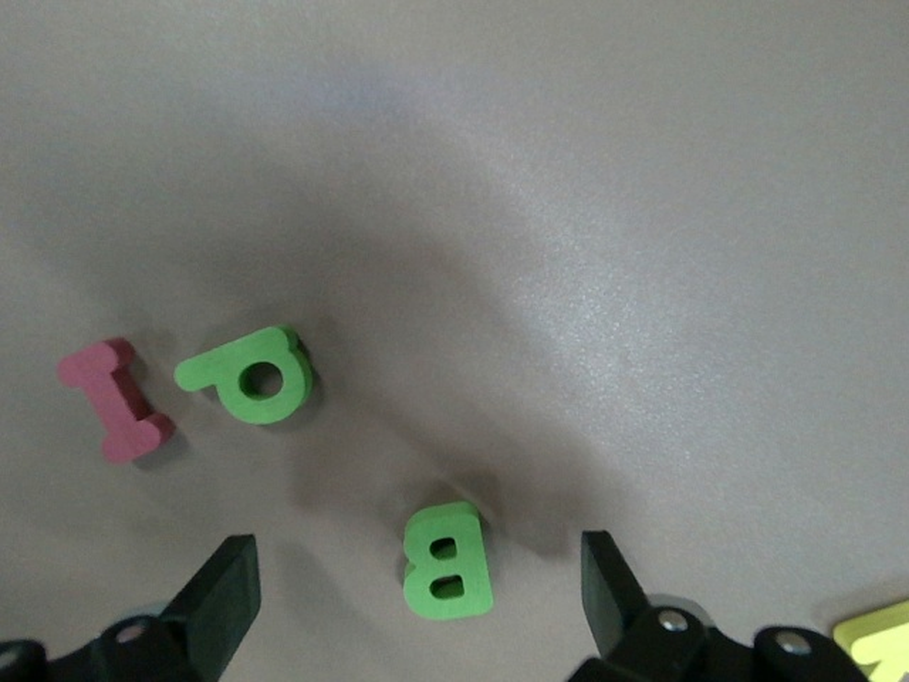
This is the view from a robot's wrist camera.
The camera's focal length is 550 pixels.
Query: Side of the green p-shaped letter near column 222, row 368 with respect to the end effector: left or right?
Result: Left
Query: Say whether the small green letter near column 446, row 576 is less than 0.03 meters from the pincer tips. (yes/no)
Result: Yes
Query: Find how much the green p-shaped letter near column 222, row 368 is above or below the end effector axis, per the wrist camera. Measure in meters.
Result: Up: 0.055 meters
